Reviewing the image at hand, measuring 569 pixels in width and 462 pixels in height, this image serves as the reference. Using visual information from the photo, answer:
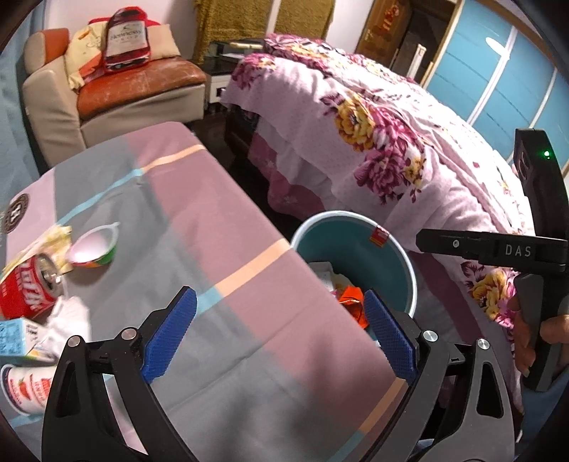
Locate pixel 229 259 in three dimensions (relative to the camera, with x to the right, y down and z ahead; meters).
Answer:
(-0.050, 0.029, 0.219)

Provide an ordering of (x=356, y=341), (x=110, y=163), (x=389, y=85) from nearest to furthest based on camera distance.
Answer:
(x=356, y=341)
(x=110, y=163)
(x=389, y=85)

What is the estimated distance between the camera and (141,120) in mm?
771

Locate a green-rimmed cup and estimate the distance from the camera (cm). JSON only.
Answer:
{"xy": [94, 247], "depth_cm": 17.1}

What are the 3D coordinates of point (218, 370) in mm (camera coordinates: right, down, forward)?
(-51, 120, 156)

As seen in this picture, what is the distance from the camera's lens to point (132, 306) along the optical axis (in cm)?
16.7

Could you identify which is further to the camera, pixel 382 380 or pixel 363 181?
pixel 363 181

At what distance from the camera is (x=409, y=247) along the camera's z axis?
1.213ft

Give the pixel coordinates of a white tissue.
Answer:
(69, 320)

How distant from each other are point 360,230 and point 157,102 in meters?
0.98

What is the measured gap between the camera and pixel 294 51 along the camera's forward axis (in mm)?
550

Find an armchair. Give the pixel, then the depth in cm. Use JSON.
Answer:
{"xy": [117, 89], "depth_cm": 60.7}

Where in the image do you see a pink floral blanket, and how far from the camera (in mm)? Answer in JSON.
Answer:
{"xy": [373, 135], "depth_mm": 378}

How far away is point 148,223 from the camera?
0.22m

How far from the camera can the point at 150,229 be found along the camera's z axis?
215 mm

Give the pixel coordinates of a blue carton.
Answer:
(14, 341)

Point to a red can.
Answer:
[30, 288]

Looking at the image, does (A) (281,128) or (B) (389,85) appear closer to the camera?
(A) (281,128)

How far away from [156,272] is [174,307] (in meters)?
0.13

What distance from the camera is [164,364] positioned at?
68 millimetres

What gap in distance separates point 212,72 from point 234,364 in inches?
57.46

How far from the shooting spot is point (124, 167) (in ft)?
0.84

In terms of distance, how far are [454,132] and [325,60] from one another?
59.8cm
